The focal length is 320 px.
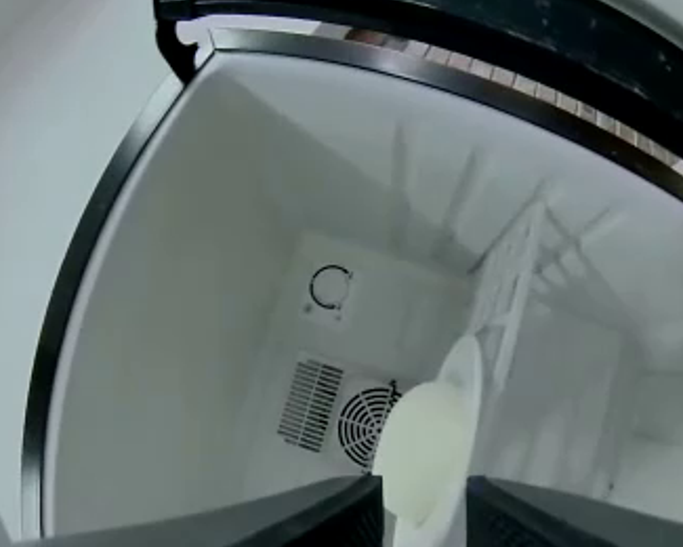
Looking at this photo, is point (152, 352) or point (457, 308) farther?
point (457, 308)

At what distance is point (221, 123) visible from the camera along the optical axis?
0.177 m

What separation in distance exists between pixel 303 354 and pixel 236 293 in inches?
3.77

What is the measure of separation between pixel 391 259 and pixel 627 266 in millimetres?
217

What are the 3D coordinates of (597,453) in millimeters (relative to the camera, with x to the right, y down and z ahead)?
(260, 183, 224)

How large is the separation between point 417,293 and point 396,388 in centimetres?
9.9

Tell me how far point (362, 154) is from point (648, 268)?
202 mm

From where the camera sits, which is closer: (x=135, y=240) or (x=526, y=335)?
(x=135, y=240)

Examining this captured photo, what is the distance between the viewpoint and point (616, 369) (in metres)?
0.242

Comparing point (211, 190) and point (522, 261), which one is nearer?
point (522, 261)

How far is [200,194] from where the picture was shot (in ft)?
0.619

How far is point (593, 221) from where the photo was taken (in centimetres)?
14.9

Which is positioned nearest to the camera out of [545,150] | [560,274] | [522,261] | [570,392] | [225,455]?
[545,150]

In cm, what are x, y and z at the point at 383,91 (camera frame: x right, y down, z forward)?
(1.7, -8.9, 14.7)

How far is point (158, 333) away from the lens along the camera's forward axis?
0.601ft

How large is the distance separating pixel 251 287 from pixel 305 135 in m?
0.147

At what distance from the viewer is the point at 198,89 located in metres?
0.162

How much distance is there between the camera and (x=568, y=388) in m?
0.250

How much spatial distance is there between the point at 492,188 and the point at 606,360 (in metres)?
0.245

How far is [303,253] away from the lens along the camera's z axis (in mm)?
344

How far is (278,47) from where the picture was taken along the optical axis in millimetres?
156

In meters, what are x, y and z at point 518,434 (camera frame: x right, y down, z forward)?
(0.167, 0.155, 0.249)

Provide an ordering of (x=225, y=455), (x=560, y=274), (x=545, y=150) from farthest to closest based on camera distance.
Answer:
1. (x=225, y=455)
2. (x=560, y=274)
3. (x=545, y=150)
